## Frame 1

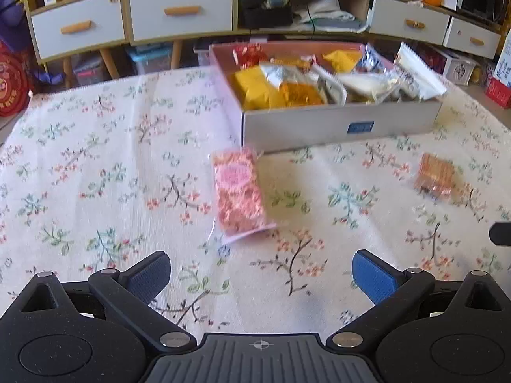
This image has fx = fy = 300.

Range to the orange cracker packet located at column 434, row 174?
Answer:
I'd estimate 24.6 cm.
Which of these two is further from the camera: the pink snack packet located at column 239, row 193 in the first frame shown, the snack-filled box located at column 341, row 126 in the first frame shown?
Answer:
The snack-filled box is further away.
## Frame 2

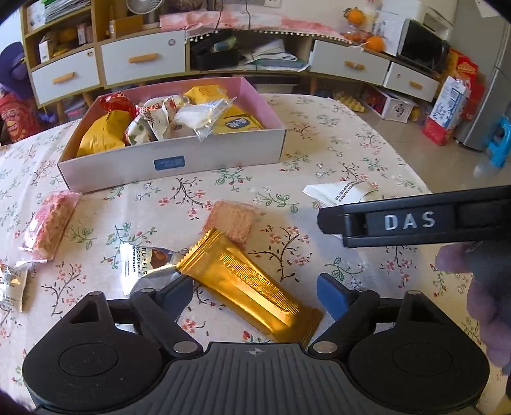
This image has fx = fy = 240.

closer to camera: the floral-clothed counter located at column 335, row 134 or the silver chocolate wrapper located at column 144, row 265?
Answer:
The closer one is the silver chocolate wrapper.
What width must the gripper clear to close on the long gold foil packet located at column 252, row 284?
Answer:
Probably around 3.3 cm.
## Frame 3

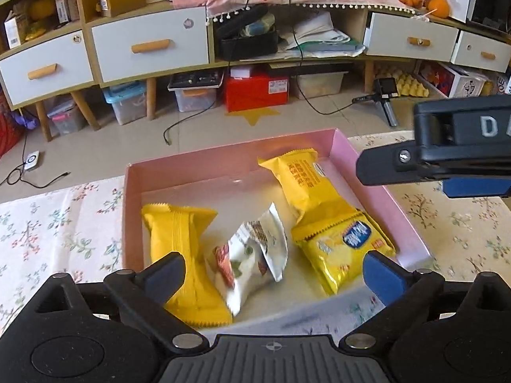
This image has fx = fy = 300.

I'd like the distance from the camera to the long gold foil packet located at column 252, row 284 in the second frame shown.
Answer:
Roughly 15.6 cm from the viewpoint.
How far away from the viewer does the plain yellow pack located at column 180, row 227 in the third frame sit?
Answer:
23.8 cm from the camera.
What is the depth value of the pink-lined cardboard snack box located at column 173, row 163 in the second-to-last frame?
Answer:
Around 23.3 cm.
